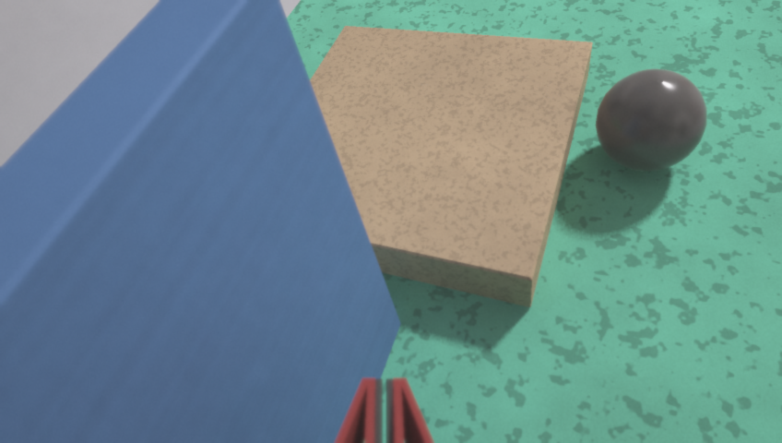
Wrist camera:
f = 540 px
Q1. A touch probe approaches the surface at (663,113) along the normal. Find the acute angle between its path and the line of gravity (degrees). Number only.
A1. 37

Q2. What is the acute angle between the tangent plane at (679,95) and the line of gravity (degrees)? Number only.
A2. 66

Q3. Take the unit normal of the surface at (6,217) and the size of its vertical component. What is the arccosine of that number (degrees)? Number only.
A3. 0

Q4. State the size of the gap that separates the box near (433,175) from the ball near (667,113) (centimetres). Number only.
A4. 0.9

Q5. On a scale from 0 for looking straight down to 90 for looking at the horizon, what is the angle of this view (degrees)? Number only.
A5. 38

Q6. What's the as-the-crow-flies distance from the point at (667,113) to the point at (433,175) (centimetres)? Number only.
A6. 9.4

